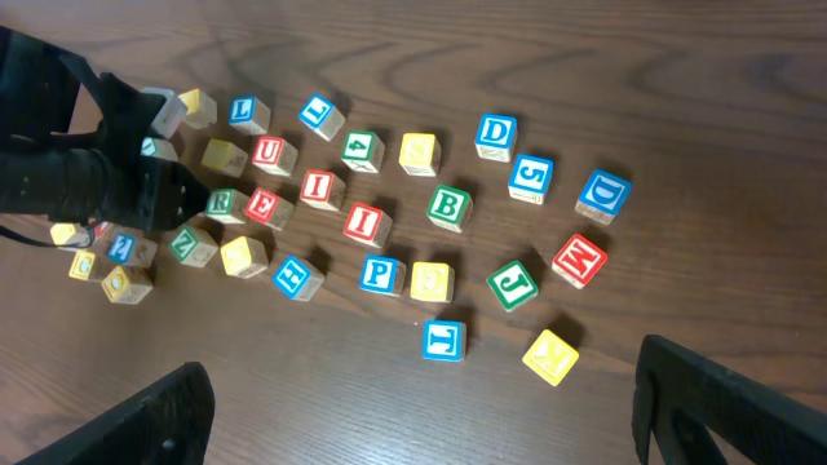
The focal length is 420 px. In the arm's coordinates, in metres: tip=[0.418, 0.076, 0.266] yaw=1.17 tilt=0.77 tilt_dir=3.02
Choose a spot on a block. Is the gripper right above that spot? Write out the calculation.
Block: pixel (578, 262)
Spot straight below the gripper: (494, 368)
Offset right in the picture ≈ 0.069 m
Offset up in the picture ≈ 0.077 m
Picture right, in the arm's axes = (cos(yaw), sin(yaw)) = (cos(1.17), sin(1.17)) = (0.390, 0.921)
Picture up, in the arm's axes = (-sin(yaw), cos(yaw)) = (-0.921, 0.390)
Move = offset right · picture right + offset up · picture up = 0.069 · (0.390, 0.921) + 0.077 · (-0.921, 0.390) = (-0.044, 0.094) m
Target = tip + move = (0.418, 0.076) + (-0.044, 0.094) = (0.374, 0.170) m
Distance to move = √((-0.044)² + 0.094²) = 0.104 m
Lined up (within 0.02 m)? 0.104 ≥ 0.02, so no
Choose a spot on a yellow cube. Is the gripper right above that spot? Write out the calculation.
Yellow cube: pixel (549, 357)
Spot straight below the gripper: (494, 368)
Offset right in the picture ≈ 0.043 m
Offset up in the picture ≈ 0.008 m
Picture right, in the arm's axes = (cos(yaw), sin(yaw)) = (cos(1.17), sin(1.17)) = (0.390, 0.921)
Picture up, in the arm's axes = (-sin(yaw), cos(yaw)) = (-0.921, 0.390)
Move = offset right · picture right + offset up · picture up = 0.043 · (0.390, 0.921) + 0.008 · (-0.921, 0.390) = (0.009, 0.043) m
Target = tip + move = (0.418, 0.076) + (0.009, 0.043) = (0.427, 0.119) m
Distance to move = √(0.009² + 0.043²) = 0.044 m
Lined up (within 0.02 m)? 0.044 ≥ 0.02, so no
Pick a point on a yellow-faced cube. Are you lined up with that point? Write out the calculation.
Yellow-faced cube: pixel (432, 277)
Spot straight below the gripper: (494, 368)
Offset right in the picture ≈ -0.044 m
Offset up in the picture ≈ 0.071 m
Picture right, in the arm's axes = (cos(yaw), sin(yaw)) = (cos(1.17), sin(1.17)) = (0.390, 0.921)
Picture up, in the arm's axes = (-sin(yaw), cos(yaw)) = (-0.921, 0.390)
Move = offset right · picture right + offset up · picture up = -0.044 · (0.390, 0.921) + 0.071 · (-0.921, 0.390) = (-0.083, -0.013) m
Target = tip + move = (0.418, 0.076) + (-0.083, -0.013) = (0.335, 0.063) m
Distance to move = √((-0.083)² + (-0.013)²) = 0.084 m
Lined up (within 0.02 m)? 0.084 ≥ 0.02, so no
